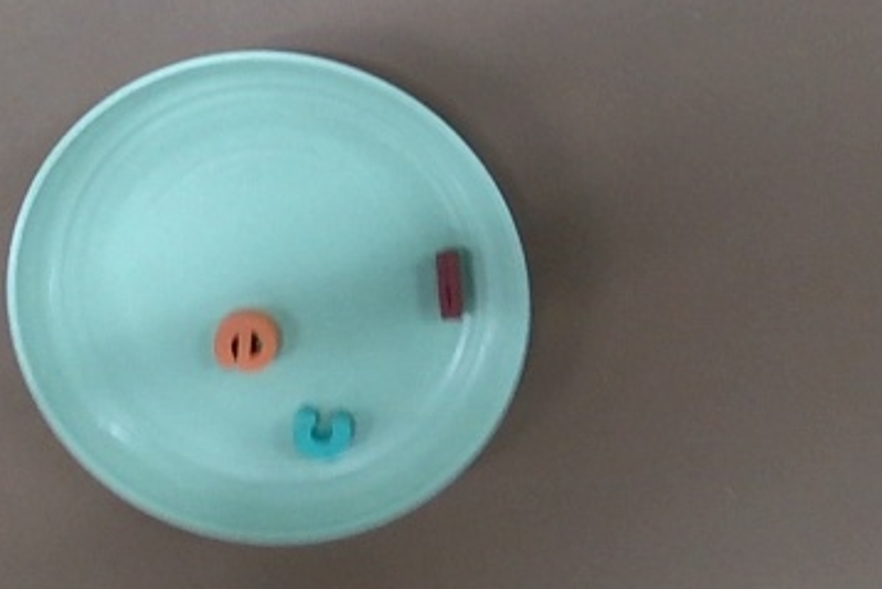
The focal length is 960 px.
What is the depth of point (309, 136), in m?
0.36
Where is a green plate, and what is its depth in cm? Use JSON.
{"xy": [284, 186], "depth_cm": 36.6}
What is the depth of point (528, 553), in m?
0.42
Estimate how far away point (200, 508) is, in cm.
39.0
